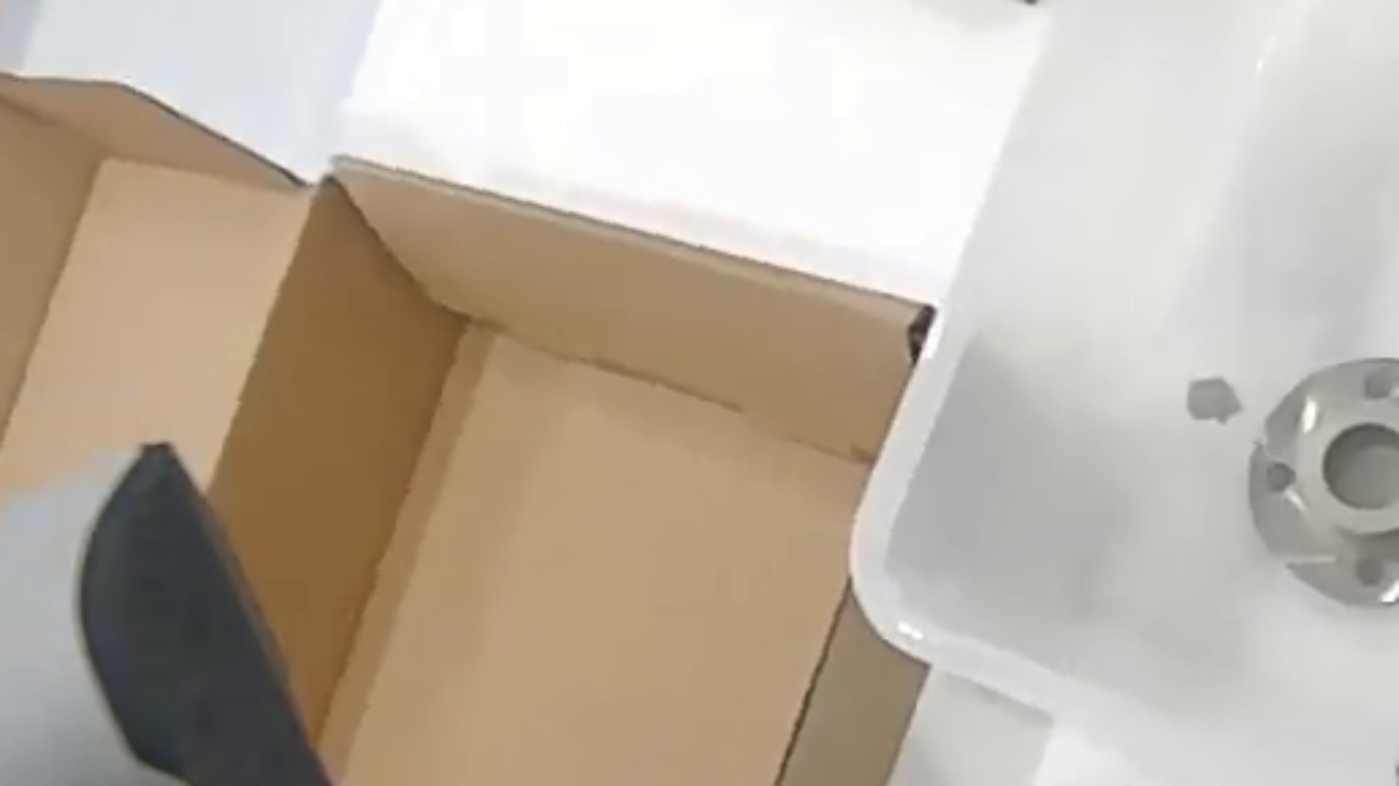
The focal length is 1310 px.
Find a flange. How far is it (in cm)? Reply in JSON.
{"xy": [1381, 467], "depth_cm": 28.3}
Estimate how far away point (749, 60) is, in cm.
39.4
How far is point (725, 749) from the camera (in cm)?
36.0
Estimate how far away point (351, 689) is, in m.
0.426
